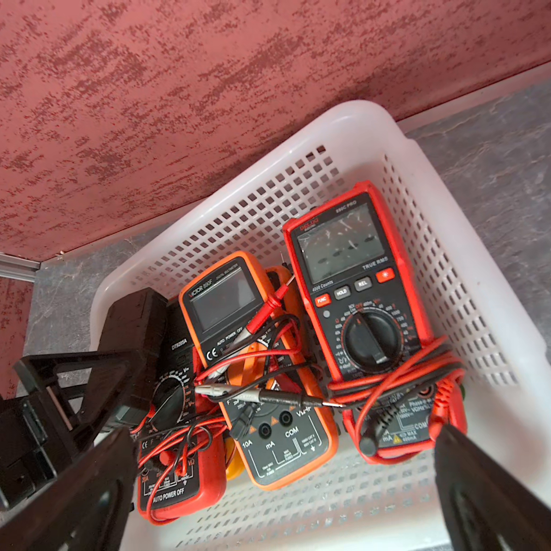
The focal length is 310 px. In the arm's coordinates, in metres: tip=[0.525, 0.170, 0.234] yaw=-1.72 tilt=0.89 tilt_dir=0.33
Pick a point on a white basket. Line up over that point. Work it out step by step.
White basket: pixel (357, 506)
Where the gripper would land: (370, 411)
Offset right in the image ≈ -0.018 m
Offset up in the image ≈ -0.054 m
Image right, in the arm's axes = (cos(yaw), sin(yaw)) = (cos(-1.72), sin(-1.72)) = (-0.149, -0.989)
Image up, in the arm's axes = (-sin(yaw), cos(yaw)) = (0.989, -0.149)
Move = offset right × image right + offset up × image up = -0.018 × (-0.149, -0.989) + (-0.054) × (0.989, -0.149) = (-0.051, 0.026) m
Target = tip + move = (0.525, 0.170) + (-0.051, 0.026) = (0.474, 0.196) m
Length of the move = √((-0.051)² + 0.026²) = 0.057 m
Lined up before the move (within 0.02 m)? 0.057 ≥ 0.02, so no
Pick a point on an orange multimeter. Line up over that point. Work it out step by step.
Orange multimeter: pixel (286, 439)
Where the gripper would land: (370, 411)
Offset right in the image ≈ -0.070 m
Offset up in the image ≈ -0.024 m
Image right, in the arm's axes = (cos(yaw), sin(yaw)) = (cos(-1.72), sin(-1.72)) = (-0.149, -0.989)
Image up, in the arm's axes = (-sin(yaw), cos(yaw)) = (0.989, -0.149)
Move = offset right × image right + offset up × image up = -0.070 × (-0.149, -0.989) + (-0.024) × (0.989, -0.149) = (-0.013, 0.073) m
Target = tip + move = (0.525, 0.170) + (-0.013, 0.073) = (0.512, 0.243) m
Length of the move = √((-0.013)² + 0.073²) = 0.074 m
Lined up before the move (within 0.02 m)? 0.074 ≥ 0.02, so no
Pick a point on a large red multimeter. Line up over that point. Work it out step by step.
Large red multimeter: pixel (354, 272)
Where the gripper would land: (370, 411)
Offset right in the image ≈ -0.007 m
Offset up in the image ≈ 0.085 m
Image right, in the arm's axes = (cos(yaw), sin(yaw)) = (cos(-1.72), sin(-1.72)) = (-0.149, -0.989)
Image up, in the arm's axes = (-sin(yaw), cos(yaw)) = (0.989, -0.149)
Move = offset right × image right + offset up × image up = -0.007 × (-0.149, -0.989) + 0.085 × (0.989, -0.149) = (0.085, -0.006) m
Target = tip + move = (0.525, 0.170) + (0.085, -0.006) = (0.610, 0.164) m
Length of the move = √(0.085² + (-0.006)²) = 0.085 m
Lined up before the move (within 0.02 m)? 0.085 ≥ 0.02, so no
